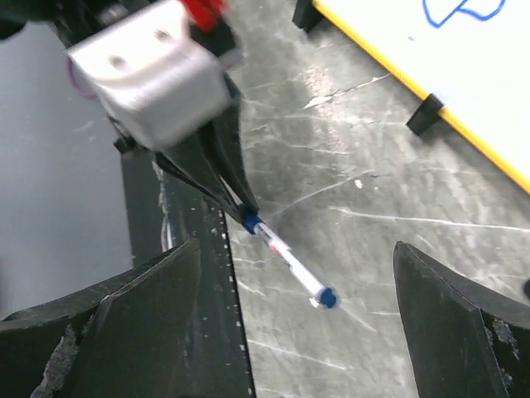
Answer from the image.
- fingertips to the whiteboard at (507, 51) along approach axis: 14 centimeters
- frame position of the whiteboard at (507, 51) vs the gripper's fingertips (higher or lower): higher
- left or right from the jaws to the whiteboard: right
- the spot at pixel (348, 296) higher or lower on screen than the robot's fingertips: lower
